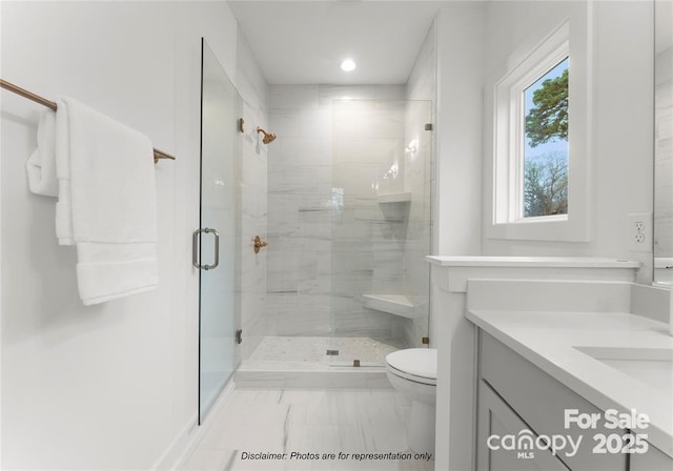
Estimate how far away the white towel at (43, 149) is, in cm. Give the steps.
Edge pixels: (46, 109), (48, 197)
True span ≈ 20.6 cm
Apparent span = √((48 - 46)² + (197 - 109)²) = 88 px
Focal length ≈ 370 px
Depth = focal length × true span / apparent span = 370 × 20.6 / 88 = 86.6 cm
